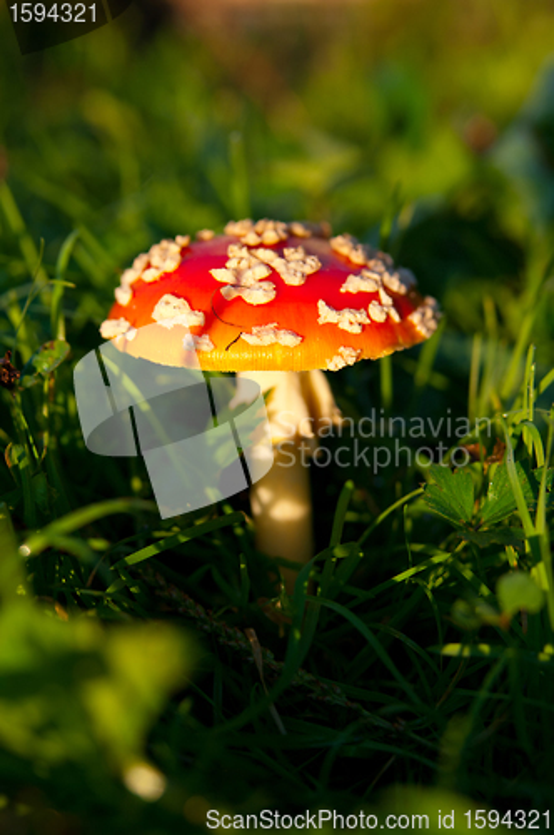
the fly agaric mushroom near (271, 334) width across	94 mm.
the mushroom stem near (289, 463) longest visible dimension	71 mm.
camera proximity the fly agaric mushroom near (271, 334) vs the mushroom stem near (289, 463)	The fly agaric mushroom.
